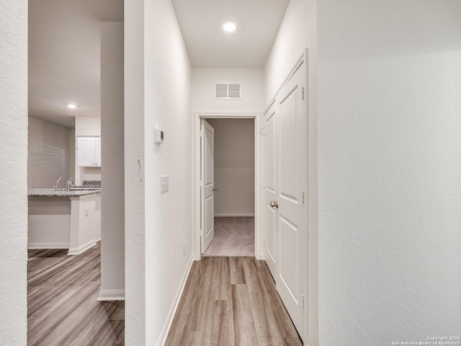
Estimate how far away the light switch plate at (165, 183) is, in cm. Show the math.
Edge pixels: (164, 175), (164, 193)
Actual span ≈ 12.9 cm
Apparent span = 193 - 175 = 18 px
Focal length ≈ 240 px
Distance = focal length · actual span / apparent span = 240 · 12.9 / 18 = 172.0 cm
